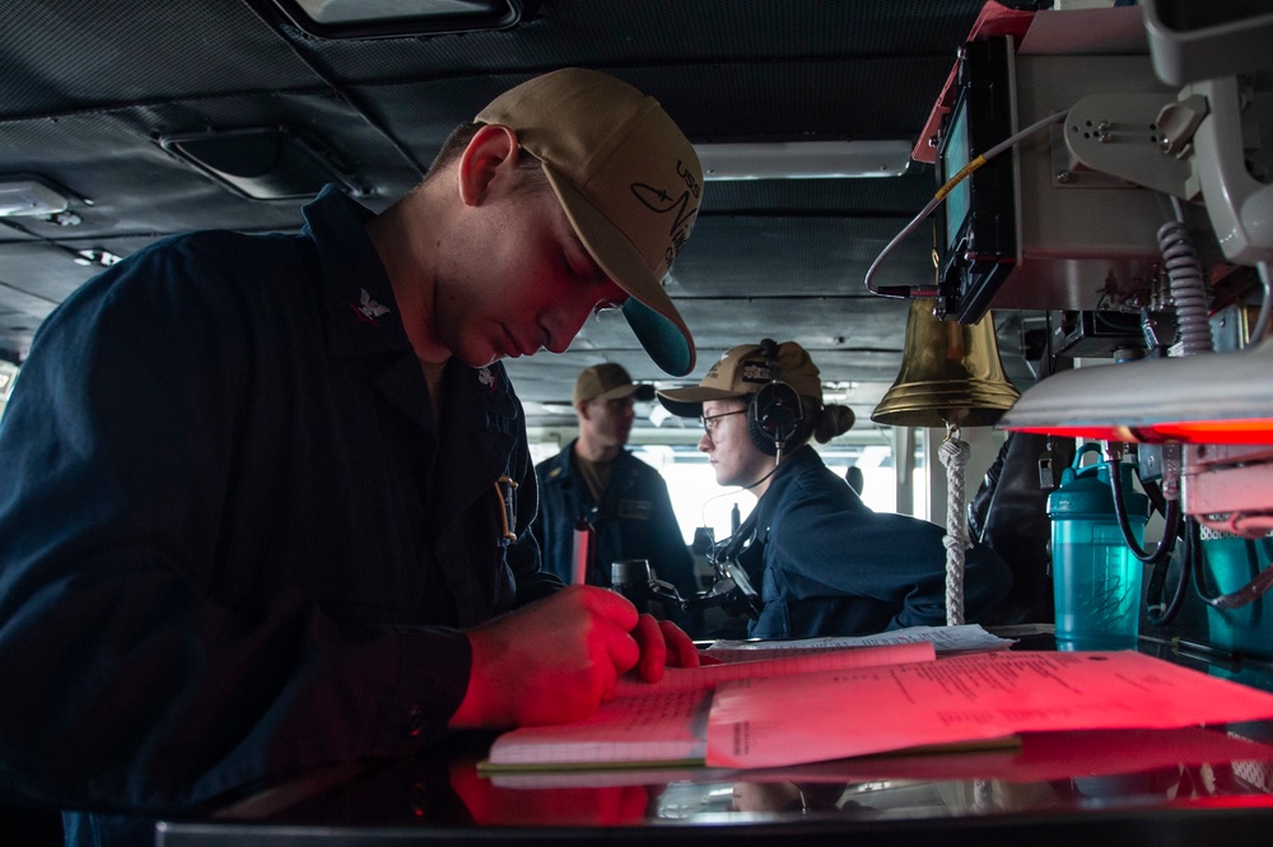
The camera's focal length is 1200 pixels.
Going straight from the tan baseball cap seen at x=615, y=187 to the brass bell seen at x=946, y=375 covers 0.7m.
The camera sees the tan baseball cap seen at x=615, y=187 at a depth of 1.0m.
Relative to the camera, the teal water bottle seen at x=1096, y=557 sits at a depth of 1.2m.
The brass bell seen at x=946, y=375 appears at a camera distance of 1.5m.
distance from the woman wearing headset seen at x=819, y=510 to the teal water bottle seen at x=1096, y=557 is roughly 0.7m
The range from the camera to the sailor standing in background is 3.0m.
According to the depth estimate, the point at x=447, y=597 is 1.1m from the camera.
